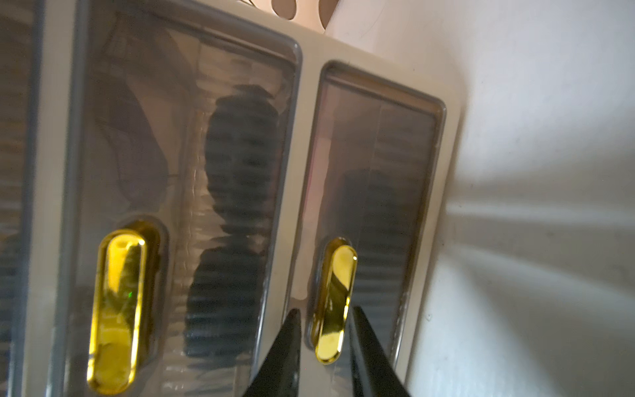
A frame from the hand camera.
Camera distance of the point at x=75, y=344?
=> The point at x=75, y=344 sits about 6.9 centimetres away.
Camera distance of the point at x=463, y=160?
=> The point at x=463, y=160 sits about 10.4 centimetres away.
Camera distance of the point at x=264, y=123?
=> The point at x=264, y=123 sits about 7.6 centimetres away.
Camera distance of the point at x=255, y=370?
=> The point at x=255, y=370 sits about 8.7 centimetres away.
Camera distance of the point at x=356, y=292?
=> The point at x=356, y=292 sits about 9.7 centimetres away.
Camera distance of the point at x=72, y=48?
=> The point at x=72, y=48 sits about 6.2 centimetres away.
